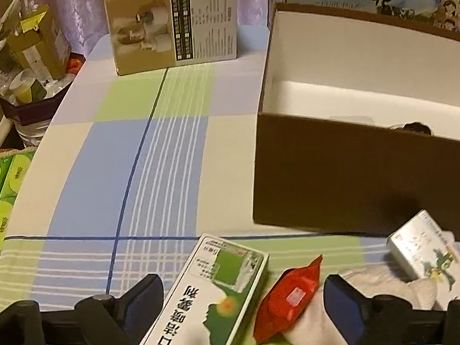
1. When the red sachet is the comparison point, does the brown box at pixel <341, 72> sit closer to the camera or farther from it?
Farther
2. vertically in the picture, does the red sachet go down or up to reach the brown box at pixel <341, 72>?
Up
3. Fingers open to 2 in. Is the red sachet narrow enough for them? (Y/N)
Y
